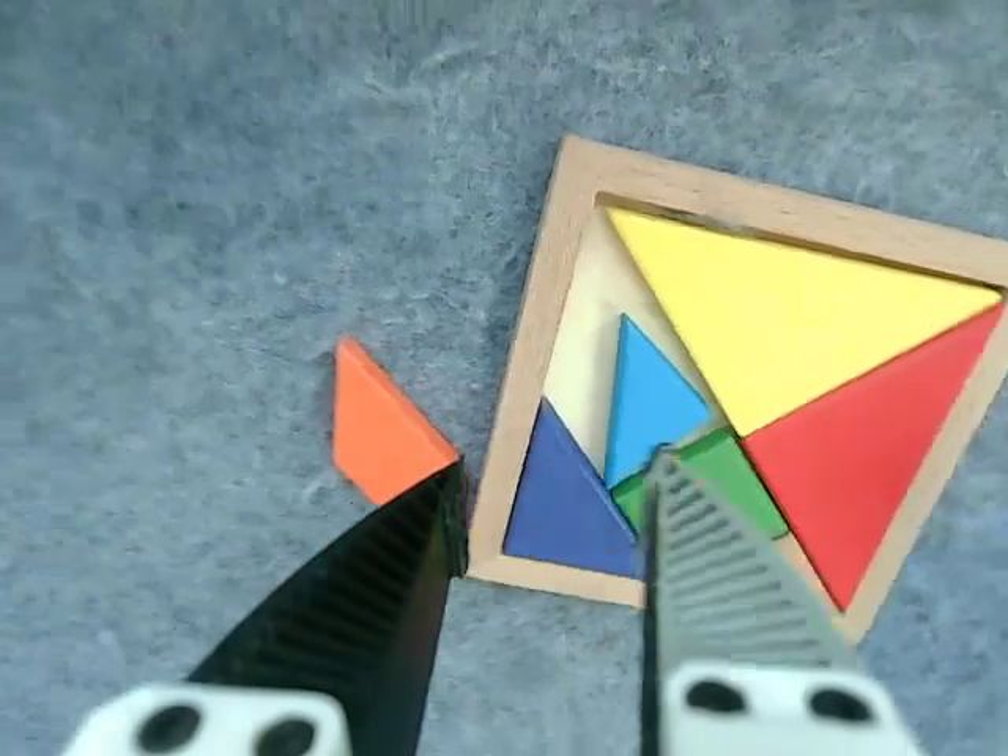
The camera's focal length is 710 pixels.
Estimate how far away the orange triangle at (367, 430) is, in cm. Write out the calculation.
Real size ~ 2.6 cm
Edge pixels: (334, 461), (405, 396)
Size in the image = sqrt((405 - 334)**2 + (461 - 396)**2) = 96 px
Depth = focal length * real size / size in the image = 710 * 2.6 / 96 = 19.2 cm
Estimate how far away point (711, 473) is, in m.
0.189
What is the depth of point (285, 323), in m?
0.183
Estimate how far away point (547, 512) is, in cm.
19.5
